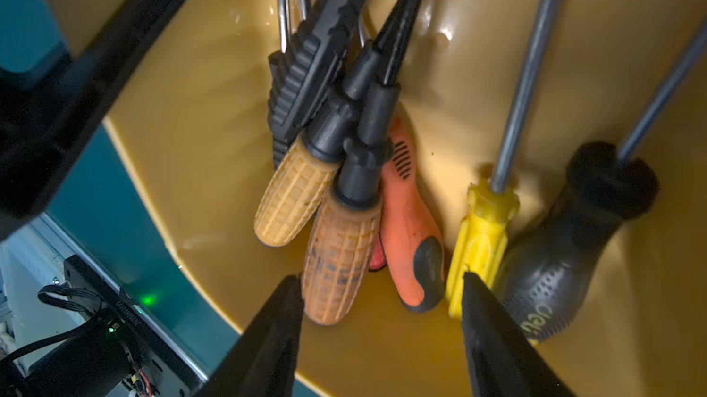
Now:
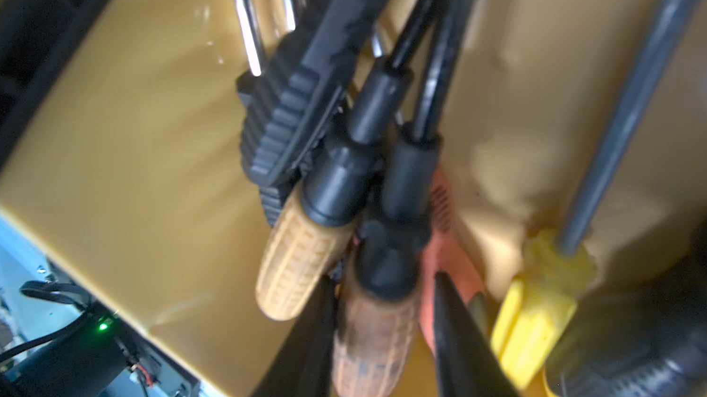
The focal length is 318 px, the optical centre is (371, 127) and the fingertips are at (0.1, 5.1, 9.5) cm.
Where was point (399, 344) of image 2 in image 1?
[361, 252]
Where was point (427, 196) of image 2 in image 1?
[389, 129]
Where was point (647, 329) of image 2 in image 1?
[546, 241]
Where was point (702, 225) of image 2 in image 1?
[570, 161]
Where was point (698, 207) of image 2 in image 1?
[570, 149]
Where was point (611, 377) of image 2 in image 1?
[529, 287]
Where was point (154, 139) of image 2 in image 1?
[201, 97]
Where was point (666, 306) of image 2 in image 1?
[556, 220]
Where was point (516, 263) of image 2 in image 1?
[461, 212]
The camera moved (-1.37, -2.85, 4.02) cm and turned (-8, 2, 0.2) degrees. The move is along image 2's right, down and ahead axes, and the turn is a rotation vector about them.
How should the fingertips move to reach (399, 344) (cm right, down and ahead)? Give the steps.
In image 1: (361, 252)
Lens distortion: small
With the camera's turn undone = (361, 252) rotated by (8, -2, -0.2) degrees = (351, 203)
Parallax in y = 203 - 344 = -141 px
Pixels from centre = 203 - 127 = 76 px
Depth = (focal length * move down - pixels from centre * move ahead) / parallax = (318 * (-2.85) - 76 * 4.02) / (-141) = (-906.3 - 305.52) / (-141) = -1211.82 / (-141) = 8.6 cm
Right of the camera ~ 0.8 cm
Down from the camera ~ 5.5 cm
Offset = (right, down, depth) - fingertips = (0.8, 5.5, 8.6) - (0.1, 5.1, 9.5) = (0.7, 0.4, -0.9) cm
Between the fingers? yes
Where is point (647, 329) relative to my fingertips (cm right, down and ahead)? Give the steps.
In image 1: (546, 241)
Lens distortion: small
With the camera's turn undone = (546, 241) rotated by (8, -2, -0.2) degrees = (526, 191)
Parallax in y = 191 - 329 = -138 px
Pixels from centre = 191 - 127 = 64 px
Depth = (focal length * move down - pixels from centre * move ahead) / parallax = (318 * (-2.85) - 64 * 4.02) / (-138) = (-906.3 - 257.28) / (-138) = -1163.58 / (-138) = 8.4 cm
Right of the camera ~ 7.3 cm
Down from the camera ~ 5.0 cm
Offset = (right, down, depth) - fingertips = (7.3, 5.0, 8.4) - (0.1, 5.1, 9.5) = (7.2, -0.1, -1.1) cm
Between the fingers? no
